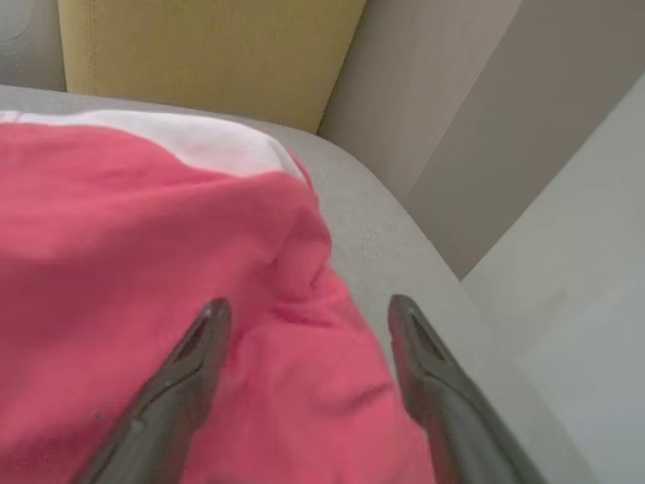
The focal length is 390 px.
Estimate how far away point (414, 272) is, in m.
0.287
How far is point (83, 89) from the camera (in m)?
0.415
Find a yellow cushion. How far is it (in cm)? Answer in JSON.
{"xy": [205, 34], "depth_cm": 38.5}
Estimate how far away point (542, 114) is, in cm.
41.8
